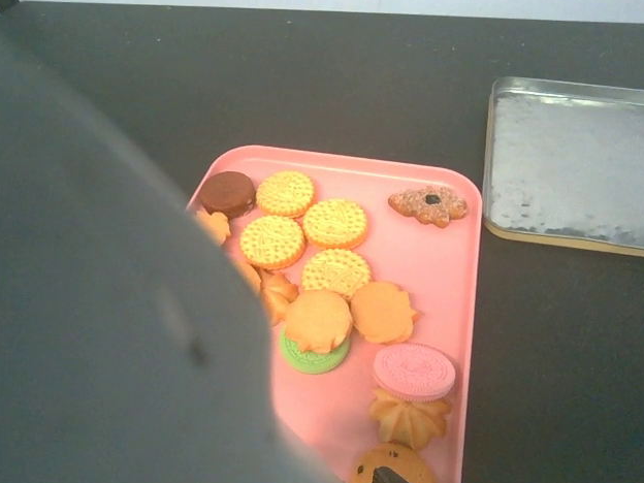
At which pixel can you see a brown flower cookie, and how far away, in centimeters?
[431,203], 34.6 centimeters

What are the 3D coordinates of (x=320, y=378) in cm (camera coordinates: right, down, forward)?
(-0.1, 8.2, 26.8)

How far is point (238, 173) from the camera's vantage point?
36.2cm

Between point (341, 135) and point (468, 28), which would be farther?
point (468, 28)

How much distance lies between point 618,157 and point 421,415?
27.4 centimetres

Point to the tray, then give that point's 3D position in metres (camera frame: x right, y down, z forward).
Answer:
(600, 170), at (0.214, -0.055, 0.365)

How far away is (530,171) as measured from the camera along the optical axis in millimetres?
366

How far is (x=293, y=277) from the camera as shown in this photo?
313 mm

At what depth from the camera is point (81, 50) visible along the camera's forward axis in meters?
0.562

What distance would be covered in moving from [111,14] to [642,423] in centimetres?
74.2

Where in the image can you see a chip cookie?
(368, 470)

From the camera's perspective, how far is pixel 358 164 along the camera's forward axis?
1.233 feet

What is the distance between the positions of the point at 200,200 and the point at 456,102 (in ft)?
0.858

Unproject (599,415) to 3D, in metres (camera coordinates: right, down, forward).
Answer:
(0.149, 0.094, 0.254)

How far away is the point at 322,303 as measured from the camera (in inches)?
10.80

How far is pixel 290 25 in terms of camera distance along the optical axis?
1.847 feet

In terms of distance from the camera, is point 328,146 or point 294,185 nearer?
point 294,185

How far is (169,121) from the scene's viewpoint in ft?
1.468

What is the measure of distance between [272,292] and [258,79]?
11.31 inches
